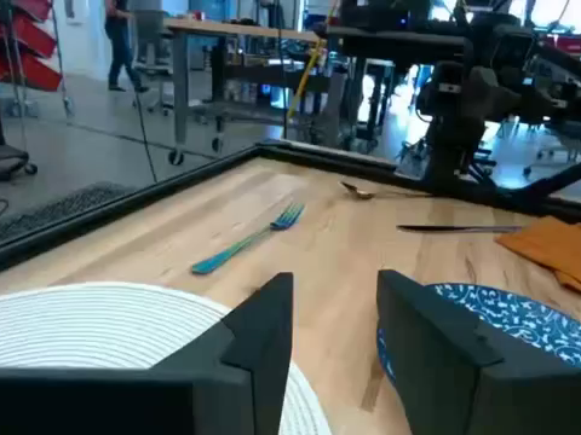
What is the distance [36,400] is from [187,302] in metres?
0.336

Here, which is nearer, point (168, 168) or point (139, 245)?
point (139, 245)

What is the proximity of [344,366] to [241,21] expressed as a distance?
2849 mm

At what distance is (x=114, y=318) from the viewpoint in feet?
1.083

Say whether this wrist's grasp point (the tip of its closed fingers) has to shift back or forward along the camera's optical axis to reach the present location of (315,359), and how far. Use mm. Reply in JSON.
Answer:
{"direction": "forward", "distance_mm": 198}

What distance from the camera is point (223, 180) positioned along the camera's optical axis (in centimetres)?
65.9

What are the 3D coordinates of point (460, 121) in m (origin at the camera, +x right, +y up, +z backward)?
(0.280, 0.158, -0.634)

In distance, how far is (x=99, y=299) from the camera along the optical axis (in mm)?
352

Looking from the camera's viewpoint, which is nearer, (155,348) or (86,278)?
(155,348)

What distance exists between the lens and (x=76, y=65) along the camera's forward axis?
16.203ft

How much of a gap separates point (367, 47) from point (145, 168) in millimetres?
2211

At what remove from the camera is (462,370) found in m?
0.061

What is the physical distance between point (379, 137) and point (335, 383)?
11.904 ft

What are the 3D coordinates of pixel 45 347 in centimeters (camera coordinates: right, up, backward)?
(-18.2, -9.7, -29.4)

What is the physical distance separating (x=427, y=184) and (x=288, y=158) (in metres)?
0.277

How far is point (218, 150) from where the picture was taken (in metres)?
3.467

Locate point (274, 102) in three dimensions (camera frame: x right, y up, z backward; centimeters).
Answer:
(-14.6, 105.7, -360.2)

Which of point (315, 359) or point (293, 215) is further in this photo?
point (293, 215)

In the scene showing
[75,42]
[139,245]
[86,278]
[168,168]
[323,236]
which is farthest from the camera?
[75,42]

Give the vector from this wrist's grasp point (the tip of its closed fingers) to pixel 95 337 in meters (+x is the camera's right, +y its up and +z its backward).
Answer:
(-0.166, -0.074, -0.199)

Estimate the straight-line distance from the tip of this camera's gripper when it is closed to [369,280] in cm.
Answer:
32.3

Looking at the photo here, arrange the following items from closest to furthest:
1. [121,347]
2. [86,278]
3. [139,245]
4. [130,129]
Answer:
[121,347], [86,278], [139,245], [130,129]

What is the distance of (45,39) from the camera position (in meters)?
3.722

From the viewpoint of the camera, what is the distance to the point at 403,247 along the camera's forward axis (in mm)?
501

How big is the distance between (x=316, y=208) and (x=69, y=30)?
5451 mm

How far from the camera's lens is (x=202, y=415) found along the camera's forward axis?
37 mm

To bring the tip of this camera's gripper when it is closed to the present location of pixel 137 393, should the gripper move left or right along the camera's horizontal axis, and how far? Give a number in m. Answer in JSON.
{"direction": "left", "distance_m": 0.027}
